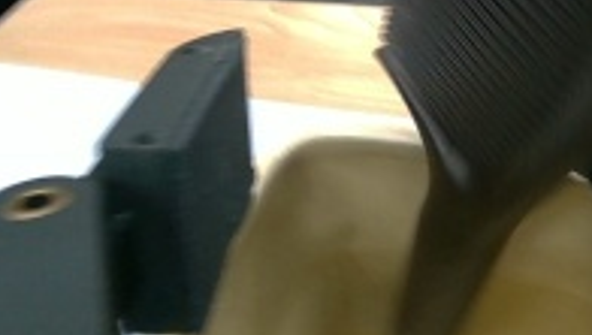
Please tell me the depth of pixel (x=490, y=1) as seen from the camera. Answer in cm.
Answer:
approximately 8.5 cm
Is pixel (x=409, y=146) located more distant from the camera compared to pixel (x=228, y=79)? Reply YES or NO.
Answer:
YES
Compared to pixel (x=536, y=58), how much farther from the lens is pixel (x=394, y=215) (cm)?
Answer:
approximately 7.2 cm
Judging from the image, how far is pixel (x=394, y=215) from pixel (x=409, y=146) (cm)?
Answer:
approximately 2.4 cm
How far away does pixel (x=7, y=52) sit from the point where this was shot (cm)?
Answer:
approximately 44.3 cm
